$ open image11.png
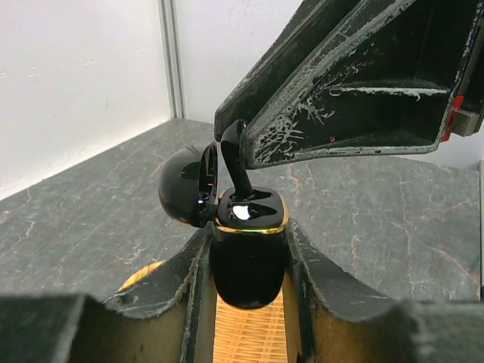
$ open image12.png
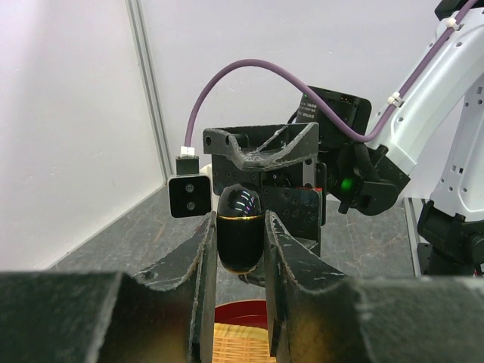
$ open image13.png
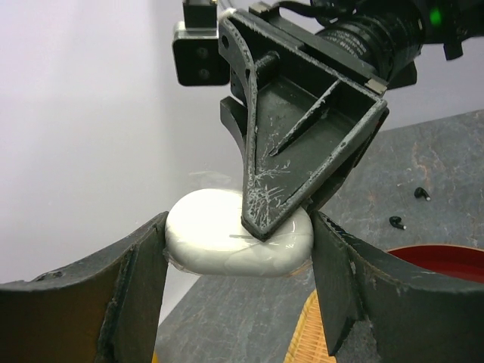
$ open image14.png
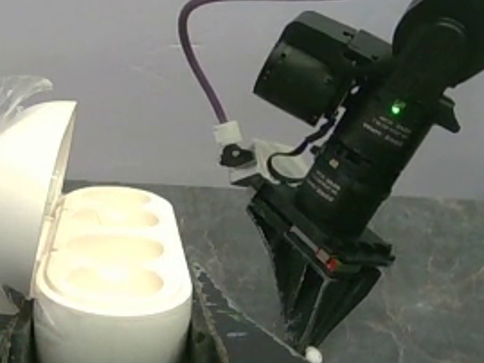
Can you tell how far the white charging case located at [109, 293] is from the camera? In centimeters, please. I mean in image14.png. ~10.2 centimetres
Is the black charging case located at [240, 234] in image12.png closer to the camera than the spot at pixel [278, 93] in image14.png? yes
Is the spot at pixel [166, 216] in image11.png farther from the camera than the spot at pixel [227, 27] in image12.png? no
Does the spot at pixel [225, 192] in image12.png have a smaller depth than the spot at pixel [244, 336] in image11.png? yes
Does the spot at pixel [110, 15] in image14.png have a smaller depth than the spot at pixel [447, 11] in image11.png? no
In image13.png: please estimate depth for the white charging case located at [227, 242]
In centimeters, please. ~12.0 centimetres
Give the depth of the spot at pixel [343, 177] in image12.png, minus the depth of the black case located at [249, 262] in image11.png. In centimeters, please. 20.6 centimetres
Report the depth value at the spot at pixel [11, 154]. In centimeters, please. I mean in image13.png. ~55.0 centimetres
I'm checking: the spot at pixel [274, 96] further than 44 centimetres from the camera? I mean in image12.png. yes
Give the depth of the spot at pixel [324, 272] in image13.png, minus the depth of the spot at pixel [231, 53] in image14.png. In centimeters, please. -71.5 centimetres
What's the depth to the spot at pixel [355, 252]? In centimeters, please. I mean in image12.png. ~59.2 centimetres
